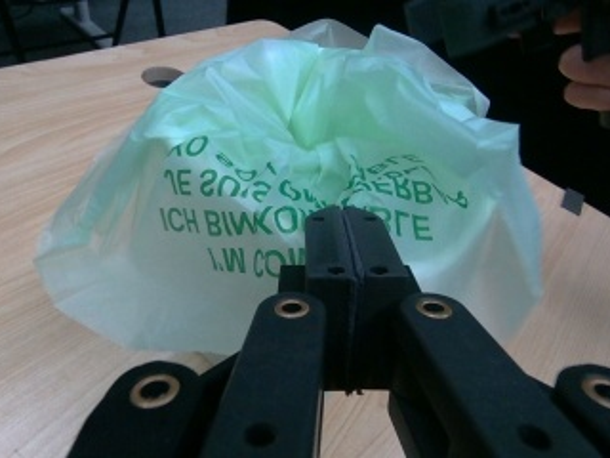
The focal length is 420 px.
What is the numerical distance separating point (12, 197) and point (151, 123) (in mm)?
243

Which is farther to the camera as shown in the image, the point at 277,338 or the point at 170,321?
the point at 170,321

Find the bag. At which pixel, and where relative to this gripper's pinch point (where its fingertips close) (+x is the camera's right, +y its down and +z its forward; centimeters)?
(296, 180), offset (-1.1, -2.3, 2.0)

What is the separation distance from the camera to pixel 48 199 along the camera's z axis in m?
0.311

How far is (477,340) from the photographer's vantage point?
0.216 feet

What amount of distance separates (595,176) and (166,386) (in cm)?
133.0

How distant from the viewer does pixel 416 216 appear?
0.433 feet

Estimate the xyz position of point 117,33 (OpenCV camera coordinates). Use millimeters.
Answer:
(-673, -701, 1470)

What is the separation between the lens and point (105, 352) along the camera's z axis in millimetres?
243

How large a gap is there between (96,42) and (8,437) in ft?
5.754

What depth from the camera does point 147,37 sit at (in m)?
1.741

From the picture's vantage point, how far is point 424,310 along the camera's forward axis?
0.075 meters

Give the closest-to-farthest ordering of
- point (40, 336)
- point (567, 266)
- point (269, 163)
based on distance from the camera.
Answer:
point (269, 163)
point (40, 336)
point (567, 266)

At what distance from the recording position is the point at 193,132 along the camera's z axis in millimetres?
132

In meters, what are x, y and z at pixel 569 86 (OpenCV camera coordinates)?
(0.159, -0.085, 0.248)

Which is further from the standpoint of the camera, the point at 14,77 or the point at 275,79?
the point at 14,77

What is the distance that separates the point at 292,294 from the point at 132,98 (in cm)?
41.6

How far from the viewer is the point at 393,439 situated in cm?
24.3
